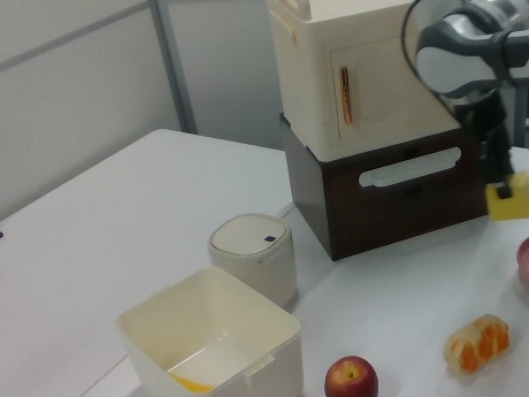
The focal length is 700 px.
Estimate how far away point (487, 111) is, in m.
1.053
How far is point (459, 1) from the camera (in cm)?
96.2
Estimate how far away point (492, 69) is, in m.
0.849
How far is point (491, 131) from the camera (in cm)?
108.4
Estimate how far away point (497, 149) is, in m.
1.096
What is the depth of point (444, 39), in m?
0.880
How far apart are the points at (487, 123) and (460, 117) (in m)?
0.043
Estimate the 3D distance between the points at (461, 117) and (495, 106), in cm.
5.3
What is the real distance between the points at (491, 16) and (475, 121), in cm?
19.6
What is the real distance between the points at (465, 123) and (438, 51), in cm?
21.2
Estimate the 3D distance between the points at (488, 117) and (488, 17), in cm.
19.2
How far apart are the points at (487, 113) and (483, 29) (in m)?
0.185
